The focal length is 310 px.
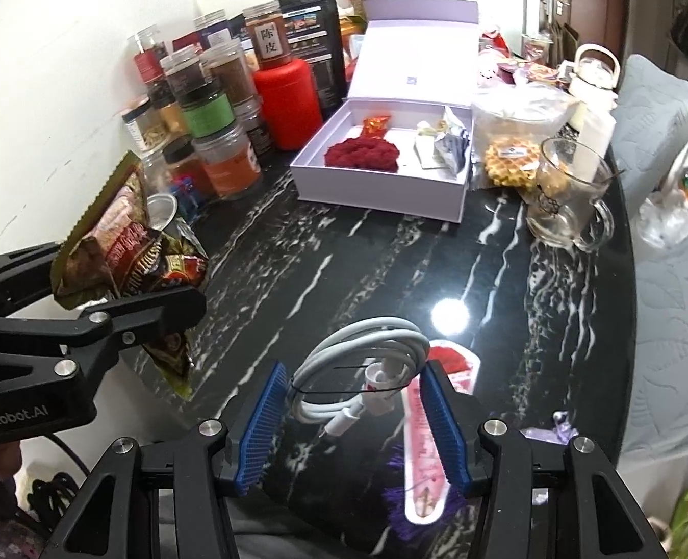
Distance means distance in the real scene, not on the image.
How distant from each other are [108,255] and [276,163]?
1.473 ft

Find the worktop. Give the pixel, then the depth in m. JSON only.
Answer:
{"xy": [360, 250], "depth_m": 0.361}

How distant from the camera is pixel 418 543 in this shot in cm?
17.8

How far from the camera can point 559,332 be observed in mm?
258

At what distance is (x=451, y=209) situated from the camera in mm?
350

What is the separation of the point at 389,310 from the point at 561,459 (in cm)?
25.0

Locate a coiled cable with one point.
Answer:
(364, 373)

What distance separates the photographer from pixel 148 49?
1.112ft

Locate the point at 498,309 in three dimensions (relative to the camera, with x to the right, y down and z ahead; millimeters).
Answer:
(153, 30, 287)

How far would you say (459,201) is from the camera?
0.337 meters

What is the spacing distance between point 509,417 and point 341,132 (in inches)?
19.00

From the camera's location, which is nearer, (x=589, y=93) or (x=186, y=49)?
(x=186, y=49)

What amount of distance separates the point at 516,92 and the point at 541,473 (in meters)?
0.500

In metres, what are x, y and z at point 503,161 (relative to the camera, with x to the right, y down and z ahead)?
(0.212, -0.159, 0.361)

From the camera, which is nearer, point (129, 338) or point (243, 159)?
point (129, 338)

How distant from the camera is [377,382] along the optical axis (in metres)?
0.118

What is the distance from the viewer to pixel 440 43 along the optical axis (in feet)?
1.442

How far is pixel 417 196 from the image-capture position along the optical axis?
356mm

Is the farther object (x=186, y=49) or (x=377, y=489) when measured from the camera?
(x=186, y=49)
